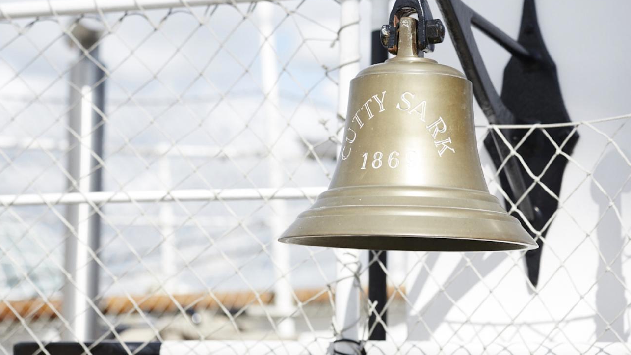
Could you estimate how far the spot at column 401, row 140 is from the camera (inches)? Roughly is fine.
58 in

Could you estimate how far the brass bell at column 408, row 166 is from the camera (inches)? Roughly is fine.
57 in

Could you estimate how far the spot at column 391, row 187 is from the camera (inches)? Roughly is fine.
56 in

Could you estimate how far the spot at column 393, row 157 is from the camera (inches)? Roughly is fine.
58 in

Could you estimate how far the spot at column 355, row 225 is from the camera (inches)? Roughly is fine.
54 in

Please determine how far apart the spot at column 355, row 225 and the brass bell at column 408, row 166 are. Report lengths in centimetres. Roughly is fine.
13 cm

